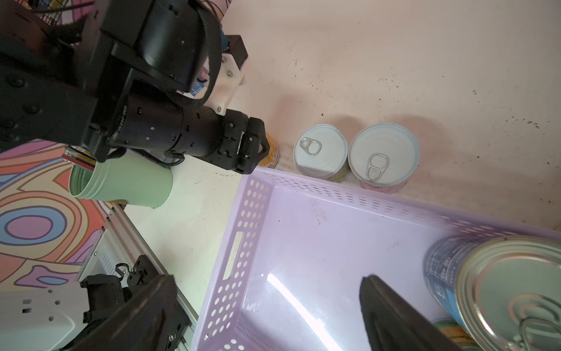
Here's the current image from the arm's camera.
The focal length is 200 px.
- Estimate the distance between the camera and the surface at column 434, row 157. Use cm. Digits only.
= 26.5
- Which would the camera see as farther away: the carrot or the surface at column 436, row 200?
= Not in view.
- Quick one: depth of the surface at column 403, row 216? Use cm. Digits only.
= 25.5
